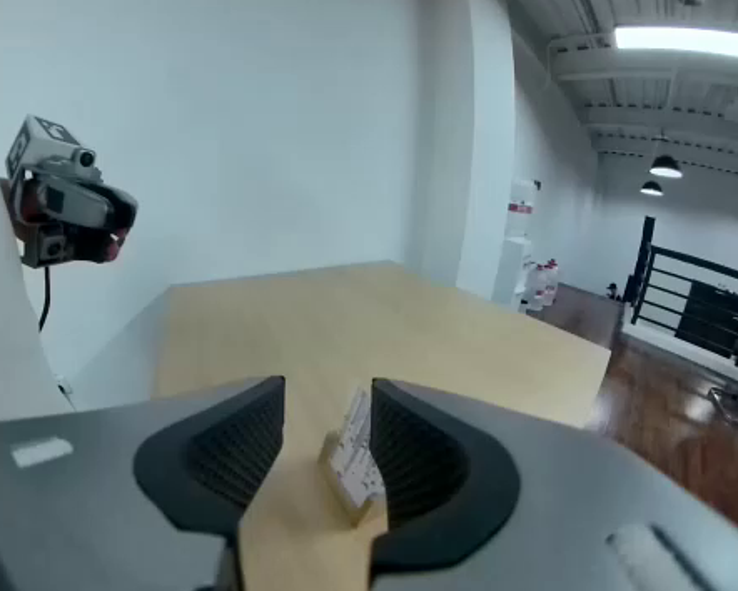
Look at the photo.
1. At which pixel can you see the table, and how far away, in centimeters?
359,318, 72 cm
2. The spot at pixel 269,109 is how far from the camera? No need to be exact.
roughly 73 cm
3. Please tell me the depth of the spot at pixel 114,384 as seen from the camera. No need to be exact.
roughly 71 cm
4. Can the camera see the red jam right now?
nope
